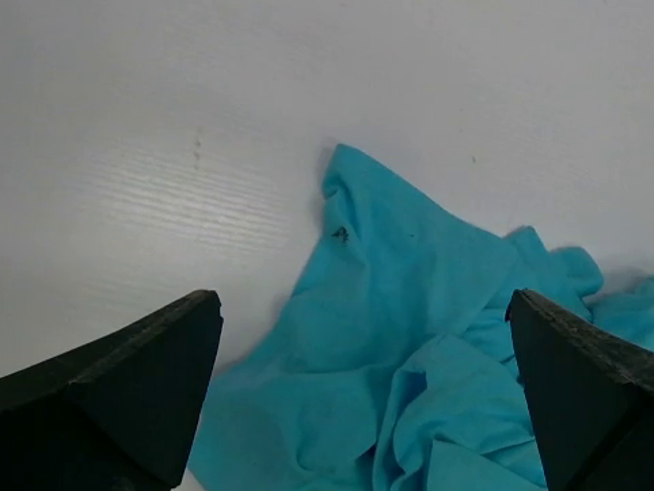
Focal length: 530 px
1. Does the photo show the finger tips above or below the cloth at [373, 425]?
above
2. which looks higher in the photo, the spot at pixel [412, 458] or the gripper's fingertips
the gripper's fingertips
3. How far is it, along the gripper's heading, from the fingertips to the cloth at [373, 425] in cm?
1.7
